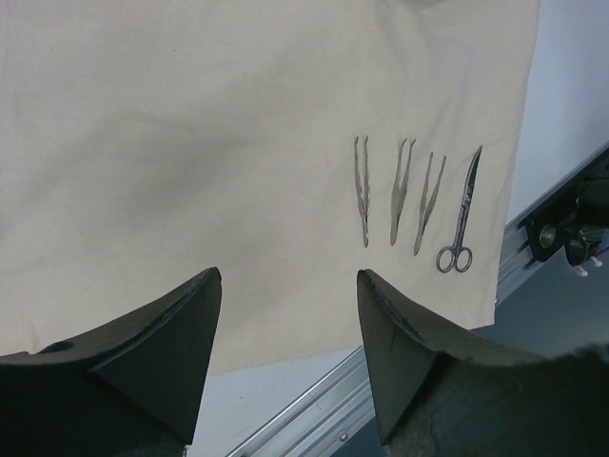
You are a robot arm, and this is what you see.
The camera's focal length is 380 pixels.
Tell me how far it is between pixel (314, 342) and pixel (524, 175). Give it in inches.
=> 12.1 in
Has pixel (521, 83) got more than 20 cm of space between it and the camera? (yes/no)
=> yes
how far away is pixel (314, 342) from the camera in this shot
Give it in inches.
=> 13.7 in
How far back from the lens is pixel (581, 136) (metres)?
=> 0.457 m
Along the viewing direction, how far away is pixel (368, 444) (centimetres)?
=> 41.5 cm
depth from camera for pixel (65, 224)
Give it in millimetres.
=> 247 mm
